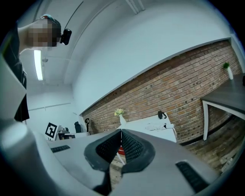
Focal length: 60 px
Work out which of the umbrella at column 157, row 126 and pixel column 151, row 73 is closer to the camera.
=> The umbrella at column 157, row 126.
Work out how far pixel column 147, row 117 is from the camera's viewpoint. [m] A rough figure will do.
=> Around 0.88 m.
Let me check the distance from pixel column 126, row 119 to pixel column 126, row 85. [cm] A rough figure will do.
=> Around 65 cm.
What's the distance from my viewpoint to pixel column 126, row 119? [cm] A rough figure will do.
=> Around 109 cm.
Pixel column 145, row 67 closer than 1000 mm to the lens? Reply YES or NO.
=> YES.
